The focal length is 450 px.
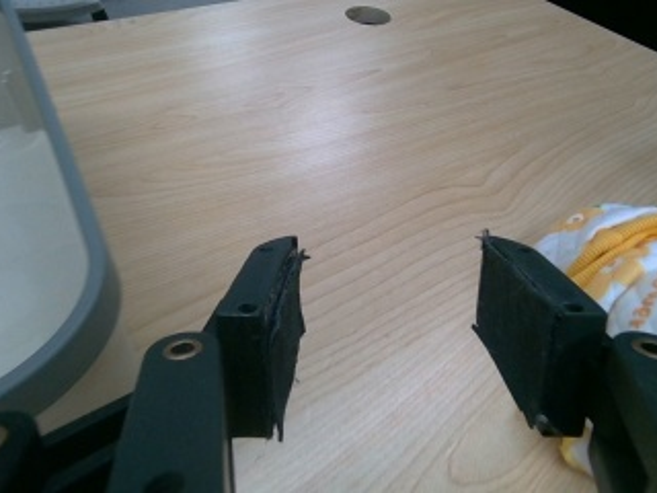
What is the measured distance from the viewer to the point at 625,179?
12.41 inches

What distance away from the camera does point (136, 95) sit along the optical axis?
347 mm

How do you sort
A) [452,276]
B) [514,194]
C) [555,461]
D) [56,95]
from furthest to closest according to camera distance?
[56,95]
[514,194]
[452,276]
[555,461]

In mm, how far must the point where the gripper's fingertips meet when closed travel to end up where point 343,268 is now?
134

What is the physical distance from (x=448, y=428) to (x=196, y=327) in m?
0.12

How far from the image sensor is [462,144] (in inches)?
13.04

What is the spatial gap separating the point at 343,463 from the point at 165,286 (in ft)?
0.41

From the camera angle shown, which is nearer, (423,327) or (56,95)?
(423,327)

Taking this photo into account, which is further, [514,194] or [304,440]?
[514,194]

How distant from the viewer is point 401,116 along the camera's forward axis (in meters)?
0.35

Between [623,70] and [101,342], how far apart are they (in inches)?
20.26

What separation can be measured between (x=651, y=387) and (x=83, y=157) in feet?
1.06

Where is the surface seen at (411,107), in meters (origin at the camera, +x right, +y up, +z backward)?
(0.068, 0.113, -0.361)

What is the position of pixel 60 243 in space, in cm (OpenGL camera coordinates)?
(-14.6, 0.2, -24.8)

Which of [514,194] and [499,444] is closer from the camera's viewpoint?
[499,444]

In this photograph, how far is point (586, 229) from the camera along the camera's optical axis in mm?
212

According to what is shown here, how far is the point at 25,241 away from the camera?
24.7cm

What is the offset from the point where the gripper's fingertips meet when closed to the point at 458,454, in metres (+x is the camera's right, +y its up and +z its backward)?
(0.041, -0.080, -0.071)

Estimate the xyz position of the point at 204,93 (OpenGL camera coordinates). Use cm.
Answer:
(-9.8, 12.1, -35.5)

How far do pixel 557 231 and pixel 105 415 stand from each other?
0.23 meters

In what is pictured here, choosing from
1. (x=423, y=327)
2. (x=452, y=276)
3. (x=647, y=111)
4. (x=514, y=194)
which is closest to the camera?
(x=423, y=327)

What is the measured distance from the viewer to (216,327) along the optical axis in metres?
0.07

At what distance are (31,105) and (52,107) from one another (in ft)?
0.40

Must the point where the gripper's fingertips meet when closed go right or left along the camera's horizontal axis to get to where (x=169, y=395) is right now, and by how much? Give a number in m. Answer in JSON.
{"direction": "left", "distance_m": 0.034}

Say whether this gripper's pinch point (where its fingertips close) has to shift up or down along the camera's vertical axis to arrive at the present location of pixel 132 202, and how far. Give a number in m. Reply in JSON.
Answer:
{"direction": "up", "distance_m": 0.034}

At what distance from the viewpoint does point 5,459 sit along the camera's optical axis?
50 millimetres

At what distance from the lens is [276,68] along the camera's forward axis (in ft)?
1.27
